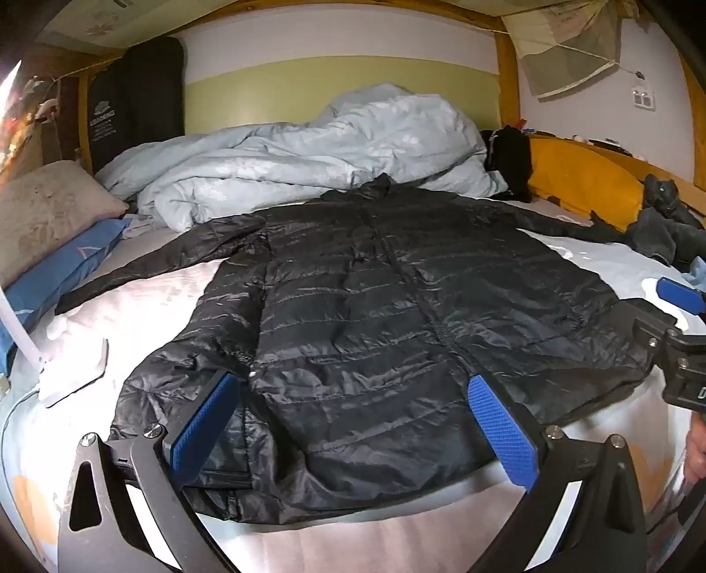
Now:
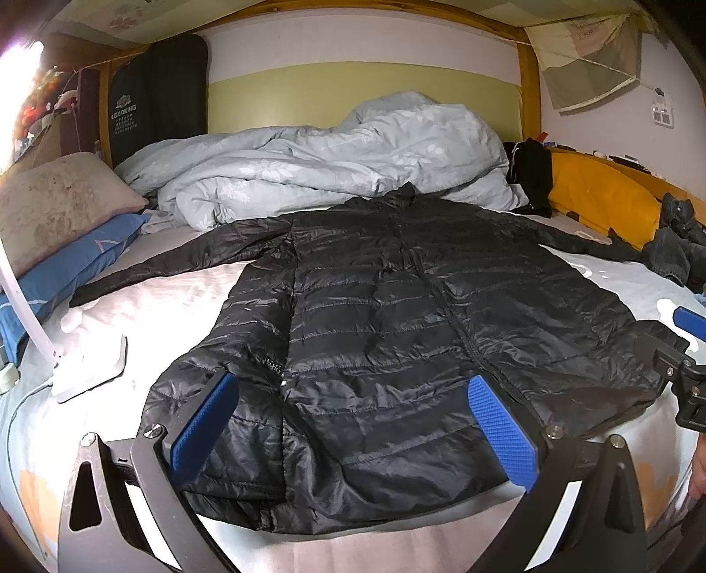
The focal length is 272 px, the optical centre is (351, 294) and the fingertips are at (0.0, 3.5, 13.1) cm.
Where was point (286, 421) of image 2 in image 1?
[249, 410]
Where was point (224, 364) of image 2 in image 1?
[193, 357]
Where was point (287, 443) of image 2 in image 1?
[250, 431]
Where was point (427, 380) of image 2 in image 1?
[394, 365]
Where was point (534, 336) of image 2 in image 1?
[508, 318]
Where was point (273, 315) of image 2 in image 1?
[243, 308]
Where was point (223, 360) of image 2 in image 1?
[193, 353]
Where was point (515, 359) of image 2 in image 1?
[488, 342]
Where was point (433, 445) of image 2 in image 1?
[398, 431]
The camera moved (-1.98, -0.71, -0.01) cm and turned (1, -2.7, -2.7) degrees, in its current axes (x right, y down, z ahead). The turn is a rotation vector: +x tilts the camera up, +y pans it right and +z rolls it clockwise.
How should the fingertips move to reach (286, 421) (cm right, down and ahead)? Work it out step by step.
Same point in image 1: (249, 410)
Lens distortion: too large to triangulate
Depth ≈ 15.4 cm
Right of the camera ≈ -4.1 cm
Down from the camera ≈ 8.0 cm
Offset = (right, down, depth) - fingertips = (-4.1, 8.0, 15.4) - (0.0, 3.5, 13.1) = (-4.1, 4.5, 2.3) cm
Between the fingers? no
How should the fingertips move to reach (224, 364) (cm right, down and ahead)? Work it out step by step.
Same point in image 1: (193, 357)
Lens distortion: too large to triangulate
Depth ≈ 19.0 cm
Right of the camera ≈ -9.9 cm
Down from the camera ≈ 5.5 cm
Offset = (right, down, depth) - fingertips = (-9.9, 5.5, 19.0) - (0.0, 3.5, 13.1) = (-9.9, 2.0, 5.9) cm
Between the fingers? no
